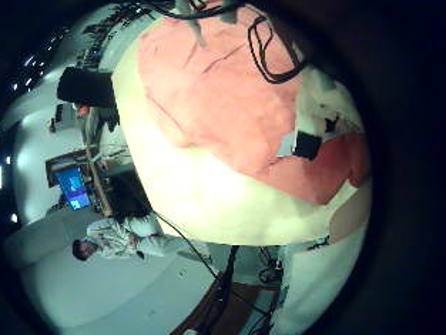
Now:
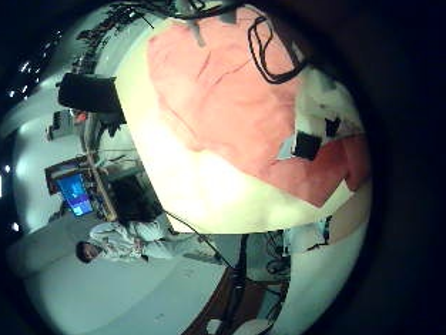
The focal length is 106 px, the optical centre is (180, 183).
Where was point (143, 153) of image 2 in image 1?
[133, 150]
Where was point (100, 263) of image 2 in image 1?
[96, 260]
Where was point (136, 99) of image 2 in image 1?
[128, 93]
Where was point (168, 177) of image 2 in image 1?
[157, 177]
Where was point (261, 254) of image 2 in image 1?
[254, 262]
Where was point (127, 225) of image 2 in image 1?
[122, 221]
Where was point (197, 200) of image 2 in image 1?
[185, 204]
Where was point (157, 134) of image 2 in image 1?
[146, 131]
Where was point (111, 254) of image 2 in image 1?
[107, 251]
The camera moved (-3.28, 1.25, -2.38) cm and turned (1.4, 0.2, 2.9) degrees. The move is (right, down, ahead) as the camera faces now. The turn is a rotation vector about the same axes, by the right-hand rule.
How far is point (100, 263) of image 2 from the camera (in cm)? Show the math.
Same point in image 1: (96, 260)
Lens distortion: too large to triangulate
Depth by eye ~ 142.4 cm
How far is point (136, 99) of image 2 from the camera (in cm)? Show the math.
Same point in image 1: (128, 93)
Lens distortion: too large to triangulate
Depth by eye ~ 29.6 cm
